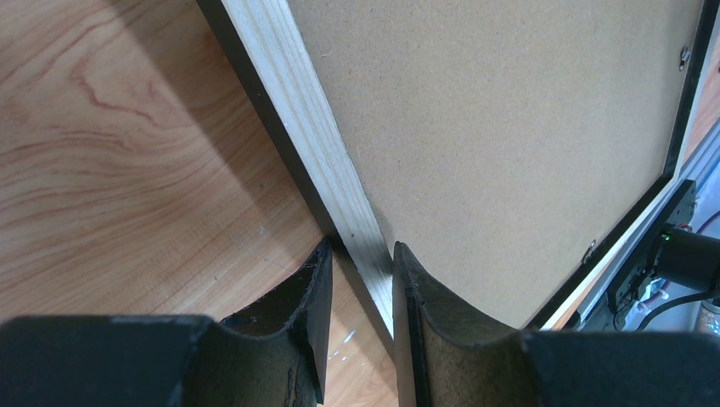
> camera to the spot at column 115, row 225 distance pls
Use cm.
12.4 cm
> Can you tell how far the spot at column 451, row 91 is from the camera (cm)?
14.8 cm
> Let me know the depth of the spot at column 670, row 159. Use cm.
33.7 cm
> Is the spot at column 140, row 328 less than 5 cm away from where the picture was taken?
yes
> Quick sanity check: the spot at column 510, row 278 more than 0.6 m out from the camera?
no
